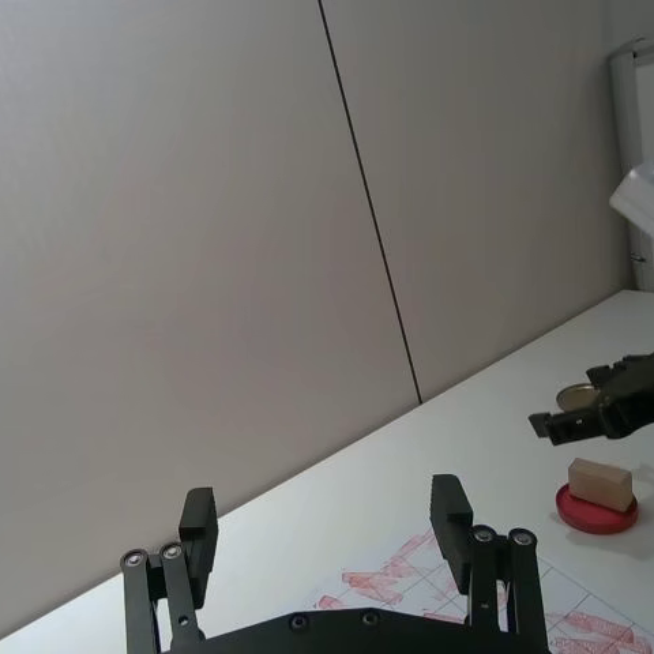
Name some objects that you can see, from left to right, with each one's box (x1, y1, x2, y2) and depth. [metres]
red round lid: [556, 484, 638, 535], 0.446 m
wooden block: [568, 458, 634, 512], 0.436 m

